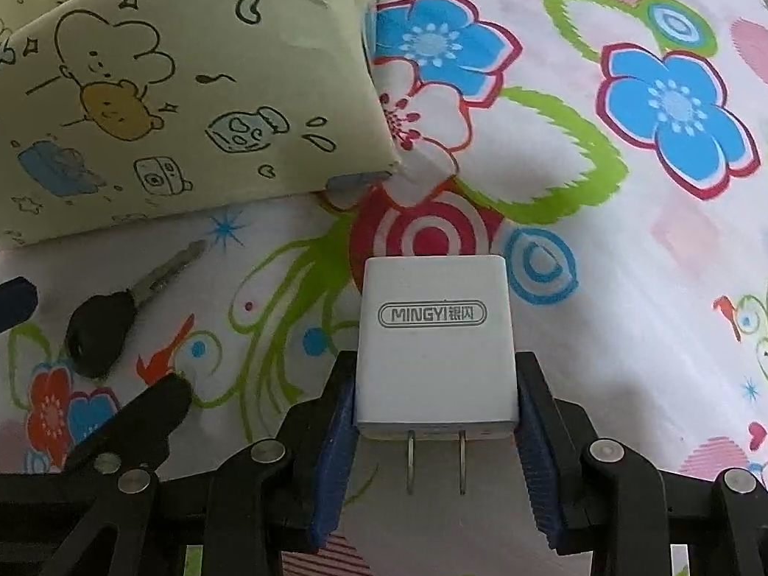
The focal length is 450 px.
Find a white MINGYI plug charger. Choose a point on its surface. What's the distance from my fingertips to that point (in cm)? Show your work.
Where the fingertips would meet: pixel (439, 375), depth ≈ 12.9 cm
White MINGYI plug charger: pixel (437, 373), depth ≈ 10.5 cm
Forward = object depth - fingertip depth = 10.5 - 12.9 = -2.4 cm
Right of the fingertips ≈ -0.1 cm
Down from the fingertips ≈ -0.8 cm
Total distance = √(forward² + right² + down²) = √((-2.4)² + (-0.1)² + (-0.8)²) = 2.5 cm
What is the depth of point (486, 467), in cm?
12.3
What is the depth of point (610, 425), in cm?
12.6
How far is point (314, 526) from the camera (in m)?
0.064
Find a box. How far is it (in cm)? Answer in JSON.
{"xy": [163, 51], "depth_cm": 8.1}
